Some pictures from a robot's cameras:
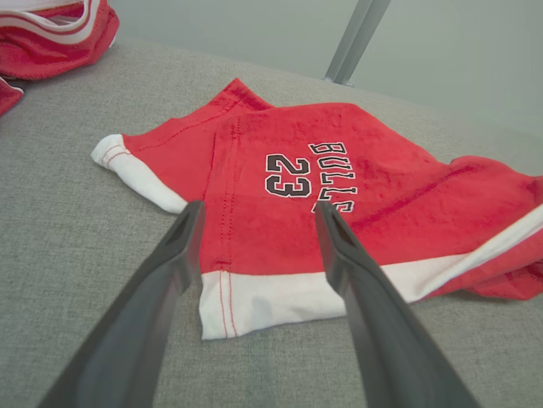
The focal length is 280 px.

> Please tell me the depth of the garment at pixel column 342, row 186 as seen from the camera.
186 millimetres
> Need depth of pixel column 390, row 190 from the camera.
187 millimetres
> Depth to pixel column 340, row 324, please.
161 millimetres
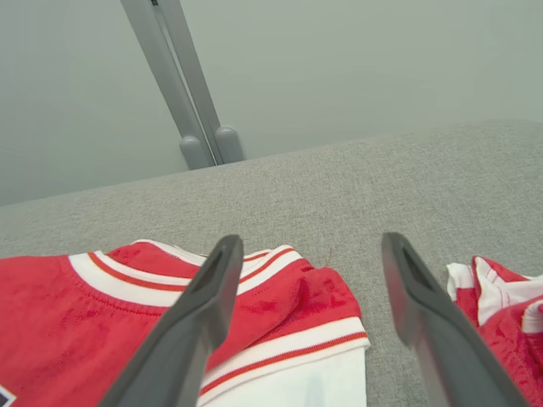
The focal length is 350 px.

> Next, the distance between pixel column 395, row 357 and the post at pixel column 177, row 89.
504 millimetres
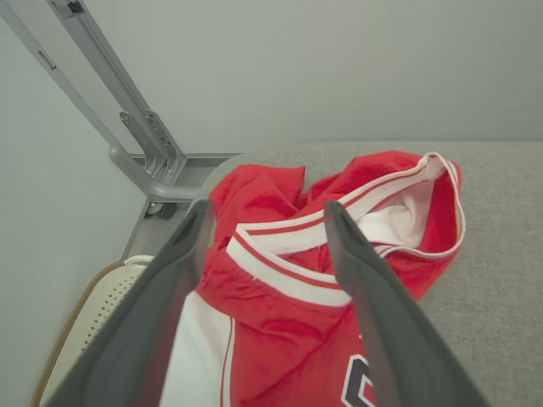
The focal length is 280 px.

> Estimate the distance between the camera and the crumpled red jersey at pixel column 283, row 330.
152 millimetres
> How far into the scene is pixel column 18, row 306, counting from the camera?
378 millimetres
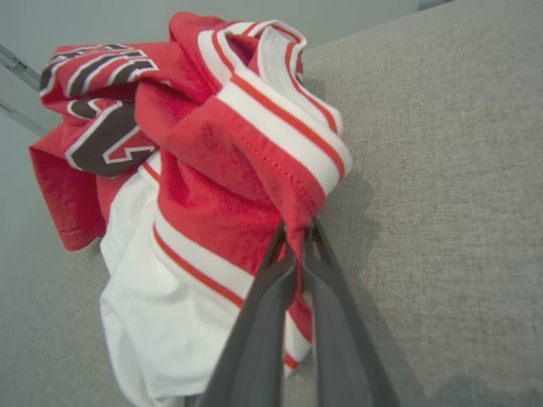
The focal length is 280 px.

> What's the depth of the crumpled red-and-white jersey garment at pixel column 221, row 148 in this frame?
102 millimetres
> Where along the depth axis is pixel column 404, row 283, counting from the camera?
104 millimetres
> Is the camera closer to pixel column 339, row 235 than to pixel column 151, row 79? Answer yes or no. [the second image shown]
yes
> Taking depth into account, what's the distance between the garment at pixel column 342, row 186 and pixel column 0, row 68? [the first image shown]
254 millimetres
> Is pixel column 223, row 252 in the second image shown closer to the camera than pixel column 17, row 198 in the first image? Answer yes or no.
yes
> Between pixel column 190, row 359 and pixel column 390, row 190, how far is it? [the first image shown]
155 millimetres
